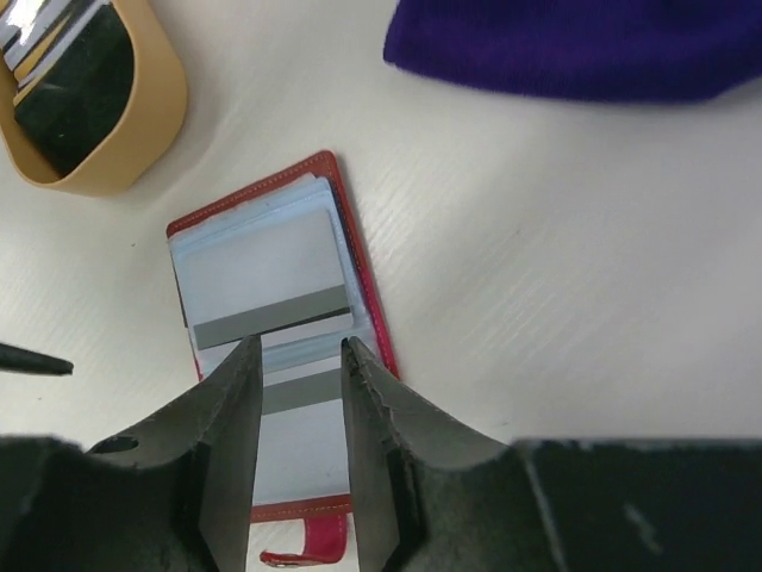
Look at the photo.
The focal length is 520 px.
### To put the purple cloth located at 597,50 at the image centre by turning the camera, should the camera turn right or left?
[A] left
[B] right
[B]

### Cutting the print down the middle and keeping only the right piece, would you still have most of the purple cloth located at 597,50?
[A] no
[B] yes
[B]

